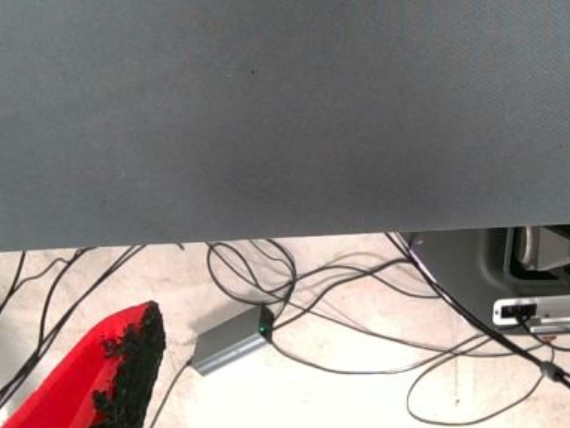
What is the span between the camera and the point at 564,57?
16.8 centimetres

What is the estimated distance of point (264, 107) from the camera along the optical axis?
0.606ft

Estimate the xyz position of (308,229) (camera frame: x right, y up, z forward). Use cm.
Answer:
(0.9, -0.6, 21.1)

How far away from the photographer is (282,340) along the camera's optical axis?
1.463m

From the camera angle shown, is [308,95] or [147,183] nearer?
[308,95]

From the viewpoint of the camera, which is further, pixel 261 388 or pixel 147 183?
pixel 261 388

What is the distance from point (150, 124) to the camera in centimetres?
19.1

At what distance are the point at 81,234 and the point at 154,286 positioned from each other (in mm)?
1215

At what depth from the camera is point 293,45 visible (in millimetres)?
173

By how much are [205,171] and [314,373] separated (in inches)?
54.86

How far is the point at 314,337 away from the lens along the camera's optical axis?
145.2 cm

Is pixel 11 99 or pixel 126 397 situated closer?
pixel 126 397

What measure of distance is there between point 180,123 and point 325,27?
0.056 meters

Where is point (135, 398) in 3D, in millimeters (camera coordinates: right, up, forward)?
(-21, -26, 85)

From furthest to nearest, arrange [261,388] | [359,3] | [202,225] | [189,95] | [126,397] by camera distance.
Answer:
[261,388] > [202,225] > [189,95] > [359,3] > [126,397]

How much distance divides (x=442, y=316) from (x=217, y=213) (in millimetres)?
1265

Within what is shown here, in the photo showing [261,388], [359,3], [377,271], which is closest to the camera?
[359,3]

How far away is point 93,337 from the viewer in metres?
0.083

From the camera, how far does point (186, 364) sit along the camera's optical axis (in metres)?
1.536

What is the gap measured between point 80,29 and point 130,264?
1.239 m

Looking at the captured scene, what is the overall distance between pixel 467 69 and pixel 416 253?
2.468 feet

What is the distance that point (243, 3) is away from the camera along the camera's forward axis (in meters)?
0.167

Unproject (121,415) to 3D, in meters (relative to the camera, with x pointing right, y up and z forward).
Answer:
(-0.022, -0.027, 0.080)
